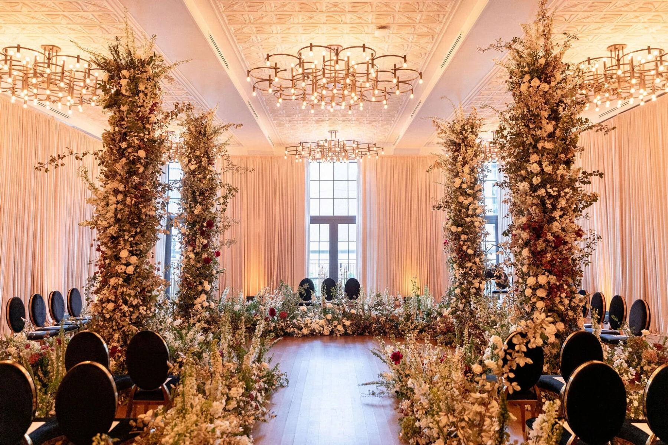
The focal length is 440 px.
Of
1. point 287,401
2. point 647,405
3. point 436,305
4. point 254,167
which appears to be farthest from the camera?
point 254,167

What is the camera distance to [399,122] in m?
9.95

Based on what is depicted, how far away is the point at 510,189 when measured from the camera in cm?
470

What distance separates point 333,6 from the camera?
524 centimetres

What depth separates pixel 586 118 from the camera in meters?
4.26

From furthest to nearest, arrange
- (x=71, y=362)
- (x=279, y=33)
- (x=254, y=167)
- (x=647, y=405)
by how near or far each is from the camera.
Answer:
(x=254, y=167) > (x=279, y=33) > (x=71, y=362) > (x=647, y=405)

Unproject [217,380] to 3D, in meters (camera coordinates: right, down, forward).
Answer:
(-0.82, 1.12, 3.11)

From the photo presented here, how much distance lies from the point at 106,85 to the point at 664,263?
867 centimetres

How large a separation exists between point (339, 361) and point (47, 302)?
5.14 metres

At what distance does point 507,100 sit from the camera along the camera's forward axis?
8.54m

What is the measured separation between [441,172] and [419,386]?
9.19 m

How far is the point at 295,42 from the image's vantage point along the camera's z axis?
20.4ft

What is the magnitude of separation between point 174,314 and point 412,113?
231 inches

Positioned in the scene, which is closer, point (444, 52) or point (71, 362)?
point (71, 362)

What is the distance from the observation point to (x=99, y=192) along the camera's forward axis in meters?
4.54

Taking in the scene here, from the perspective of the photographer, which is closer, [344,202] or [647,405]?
[647,405]

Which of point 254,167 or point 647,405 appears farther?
point 254,167

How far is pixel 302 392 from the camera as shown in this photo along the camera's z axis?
5340 millimetres

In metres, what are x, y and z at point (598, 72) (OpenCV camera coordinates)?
(4.01, -2.27, 6.70)

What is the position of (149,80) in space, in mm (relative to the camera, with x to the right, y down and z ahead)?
(-1898, -1461, 4539)

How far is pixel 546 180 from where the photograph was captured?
431 cm

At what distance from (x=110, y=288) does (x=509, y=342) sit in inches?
150

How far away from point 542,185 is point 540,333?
2.92 meters
